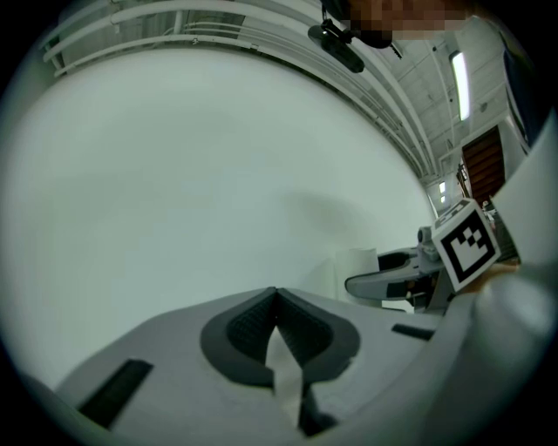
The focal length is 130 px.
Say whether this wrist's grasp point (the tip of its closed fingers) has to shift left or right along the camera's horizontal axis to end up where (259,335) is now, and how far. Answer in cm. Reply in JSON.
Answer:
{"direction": "left", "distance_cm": 2.2}

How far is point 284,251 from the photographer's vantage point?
0.629 feet

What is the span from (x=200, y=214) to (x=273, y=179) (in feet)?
0.432

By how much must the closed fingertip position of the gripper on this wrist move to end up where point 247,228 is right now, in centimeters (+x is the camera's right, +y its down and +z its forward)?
(-5.2, -4.6, 6.9)

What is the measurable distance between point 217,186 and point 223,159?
0.054m

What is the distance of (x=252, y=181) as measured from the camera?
20.5 cm

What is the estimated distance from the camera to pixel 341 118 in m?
0.560

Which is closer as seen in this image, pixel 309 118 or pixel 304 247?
pixel 304 247

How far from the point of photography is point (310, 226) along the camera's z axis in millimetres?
226

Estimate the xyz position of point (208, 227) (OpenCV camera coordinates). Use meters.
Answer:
(-0.091, 0.006, 0.158)

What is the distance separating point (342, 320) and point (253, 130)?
327 millimetres

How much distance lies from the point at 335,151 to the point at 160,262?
0.482 m

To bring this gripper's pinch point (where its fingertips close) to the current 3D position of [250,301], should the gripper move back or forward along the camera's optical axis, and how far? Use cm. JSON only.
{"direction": "back", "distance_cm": 3.4}

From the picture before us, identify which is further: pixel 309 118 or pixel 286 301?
pixel 309 118

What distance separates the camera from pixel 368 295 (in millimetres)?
131

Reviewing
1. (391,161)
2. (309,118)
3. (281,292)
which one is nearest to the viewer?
(281,292)

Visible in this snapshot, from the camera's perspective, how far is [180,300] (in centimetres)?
11.8

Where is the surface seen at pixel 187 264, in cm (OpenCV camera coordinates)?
(-10.8, 4.9, 13.4)

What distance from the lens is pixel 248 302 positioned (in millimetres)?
75

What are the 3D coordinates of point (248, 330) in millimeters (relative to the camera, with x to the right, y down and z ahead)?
(-18, 65, 65)

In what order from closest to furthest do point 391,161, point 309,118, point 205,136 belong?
point 205,136 < point 309,118 < point 391,161

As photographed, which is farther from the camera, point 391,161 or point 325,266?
point 391,161

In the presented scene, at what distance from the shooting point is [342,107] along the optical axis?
701mm

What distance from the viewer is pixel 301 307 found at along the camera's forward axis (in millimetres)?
71

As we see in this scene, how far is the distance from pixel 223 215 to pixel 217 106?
27.8cm

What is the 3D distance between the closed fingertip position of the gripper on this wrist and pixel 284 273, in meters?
0.074

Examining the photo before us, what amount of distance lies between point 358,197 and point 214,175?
13.94 inches
